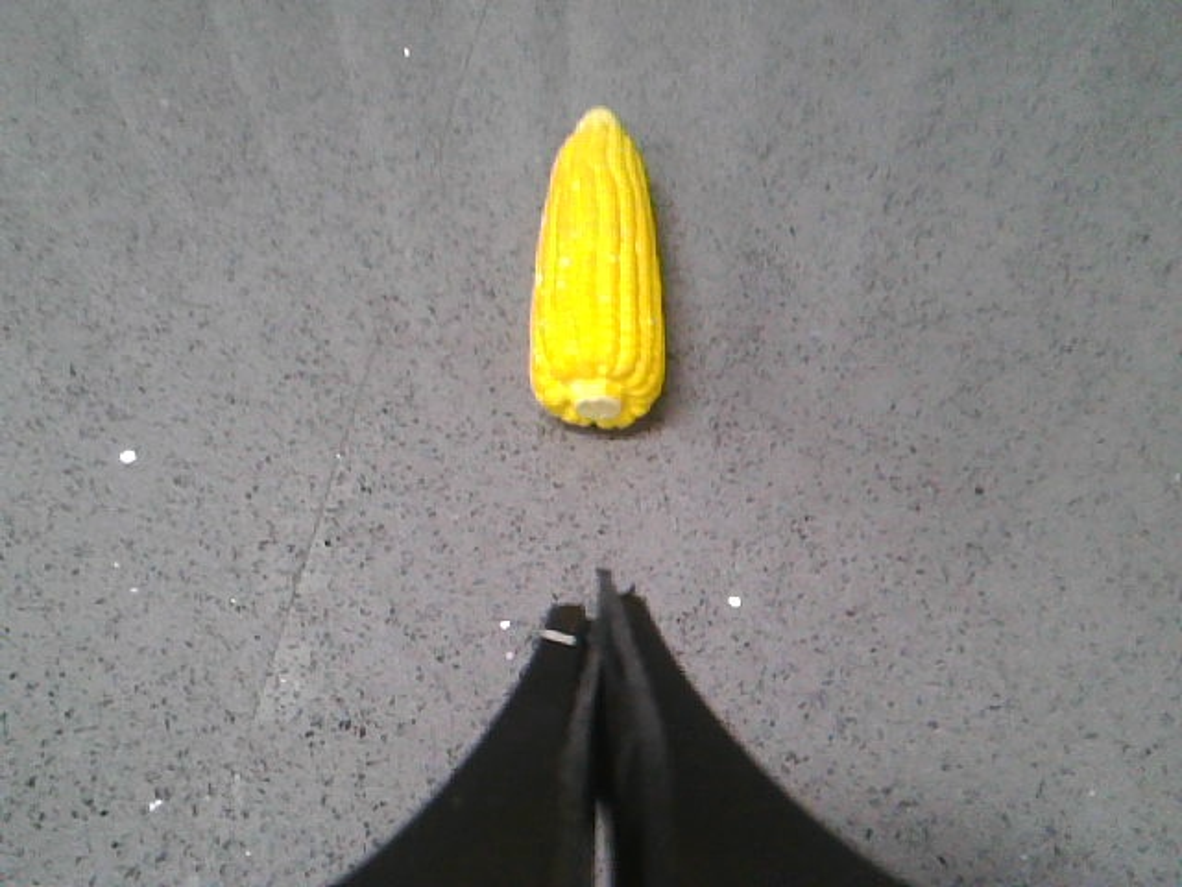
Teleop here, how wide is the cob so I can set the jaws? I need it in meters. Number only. 0.048
